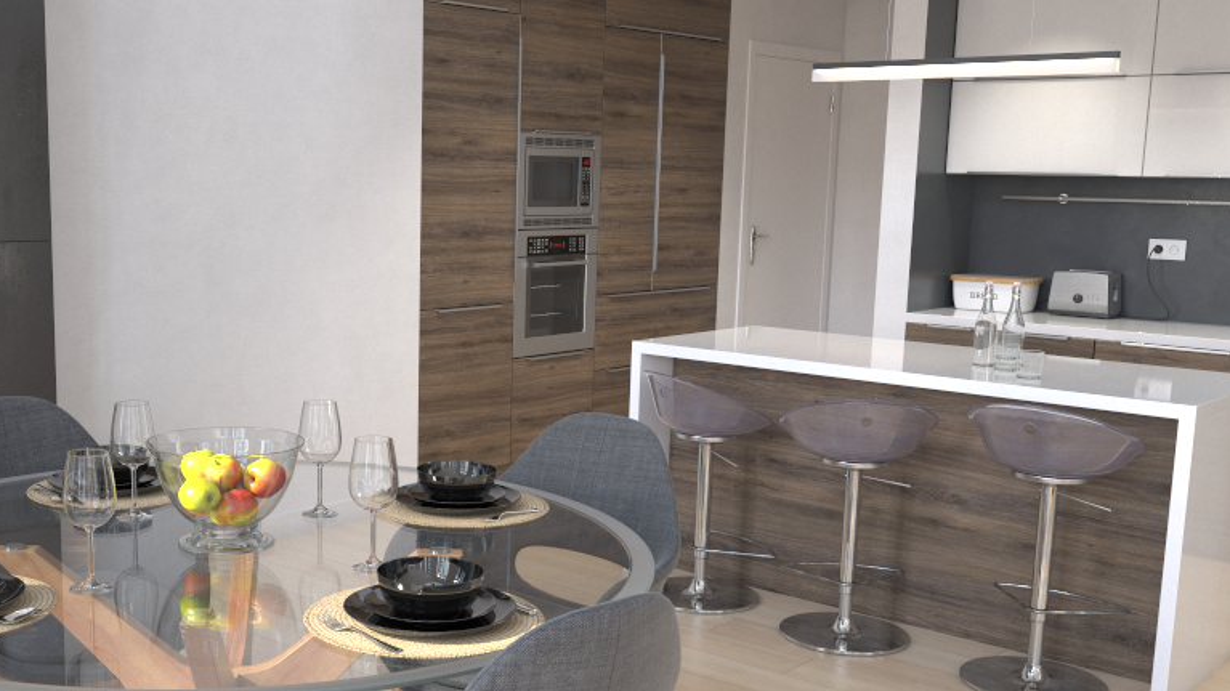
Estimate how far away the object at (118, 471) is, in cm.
293.5
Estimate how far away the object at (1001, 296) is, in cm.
638.3
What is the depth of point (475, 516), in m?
2.842
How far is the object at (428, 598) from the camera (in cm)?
211.5
